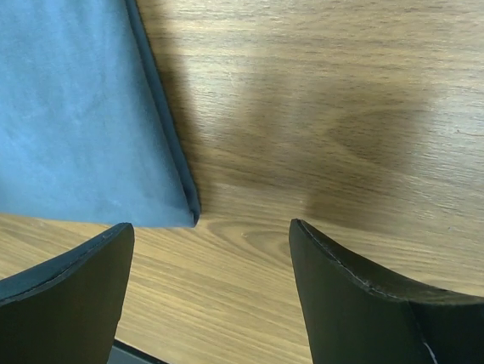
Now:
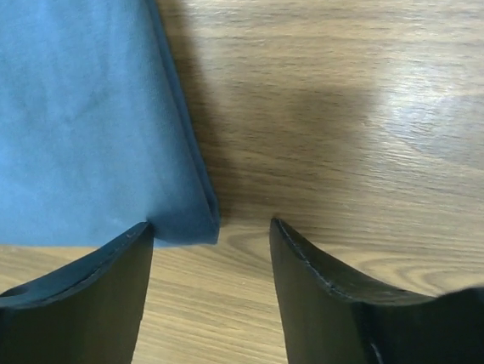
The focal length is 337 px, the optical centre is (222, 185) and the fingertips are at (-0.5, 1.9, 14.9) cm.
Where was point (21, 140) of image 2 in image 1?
[44, 131]
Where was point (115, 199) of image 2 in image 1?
[114, 183]
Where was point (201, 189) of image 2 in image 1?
[179, 178]
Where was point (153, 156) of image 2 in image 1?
[138, 148]
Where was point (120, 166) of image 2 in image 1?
[116, 155]
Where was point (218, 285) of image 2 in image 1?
[202, 267]
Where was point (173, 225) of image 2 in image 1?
[157, 209]
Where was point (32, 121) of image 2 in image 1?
[53, 115]
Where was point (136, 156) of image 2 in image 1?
[127, 147]
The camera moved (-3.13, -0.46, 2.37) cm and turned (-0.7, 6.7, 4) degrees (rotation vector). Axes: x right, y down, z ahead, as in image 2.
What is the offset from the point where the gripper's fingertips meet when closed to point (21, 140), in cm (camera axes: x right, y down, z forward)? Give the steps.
Same point in image 1: (44, 131)
Lens distortion: small
Corrected for the turn = (44, 131) rotated by (0.7, -6.7, -4) degrees = (-14, 138)
Shift in x = -14 − 21 = -35 px
Pixels from centre = -14 − 222 = -236 px
Depth = (focal length × move right − pixels from centre × move ahead) / shift = (337 × (-3.13) − (-236) × 2.37) / (-35) = (-1054.81 − (-559.32)) / (-35) = -495.49 / (-35) = 14.2 cm
Right of the camera = (x − centre x) × depth / focal length = (21 − 222) × 14.2 / 337 = -8.5 cm
Down from the camera = (y − centre y) × depth / focal length = (140 − 185) × 14.2 / 337 = -1.9 cm
Offset = (right, down, depth) − fingertips = (-8.5, -1.9, 14.2) − (-0.5, 1.9, 14.9) = (-8.0, -3.8, -0.7) cm
Is that point where the fingertips would close? no
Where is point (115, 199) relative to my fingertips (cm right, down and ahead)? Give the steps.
Same point in image 1: (114, 183)
Lens distortion: small
Corrected for the turn = (114, 183) rotated by (0.7, -6.7, -4) degrees = (69, 188)
Shift in x = 69 − 115 = -46 px
Pixels from centre = 69 − 222 = -153 px
Depth = (focal length × move right − pixels from centre × move ahead) / shift = (337 × (-3.13) − (-153) × 2.37) / (-46) = (-1054.81 − (-362.61)) / (-46) = -692.2 / (-46) = 15.0 cm
Right of the camera = (x − centre x) × depth / focal length = (115 − 222) × 15.0 / 337 = -4.8 cm
Down from the camera = (y − centre y) × depth / focal length = (199 − 185) × 15.0 / 337 = 0.6 cm
Offset = (right, down, depth) − fingertips = (-4.8, 0.6, 15.0) − (-0.5, 1.9, 14.9) = (-4.3, -1.3, 0.1) cm
Is that point where the fingertips would close? maybe
